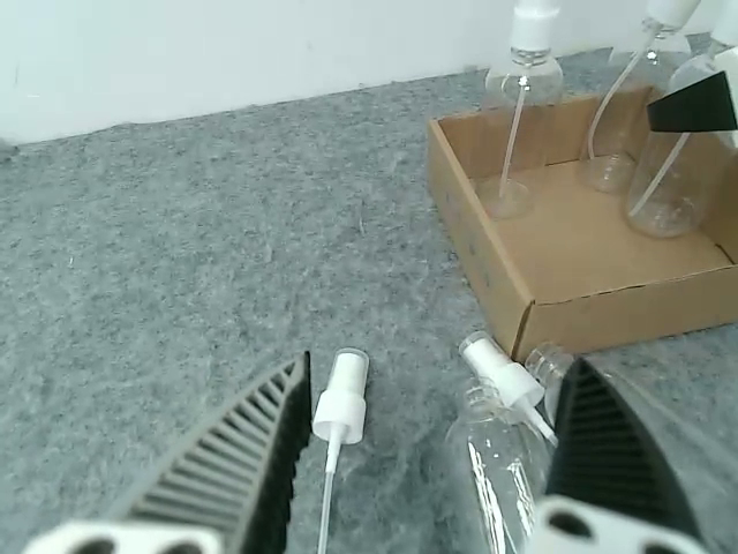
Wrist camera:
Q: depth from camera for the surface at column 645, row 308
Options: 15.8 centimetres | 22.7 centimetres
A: 22.7 centimetres
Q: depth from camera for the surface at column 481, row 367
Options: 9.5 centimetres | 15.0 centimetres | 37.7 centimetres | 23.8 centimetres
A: 23.8 centimetres
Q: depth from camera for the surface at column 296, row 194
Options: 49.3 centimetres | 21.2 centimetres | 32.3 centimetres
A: 32.3 centimetres
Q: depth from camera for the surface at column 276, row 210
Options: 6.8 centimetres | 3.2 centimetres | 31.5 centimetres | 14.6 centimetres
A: 31.5 centimetres
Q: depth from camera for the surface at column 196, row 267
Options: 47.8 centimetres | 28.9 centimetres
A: 28.9 centimetres
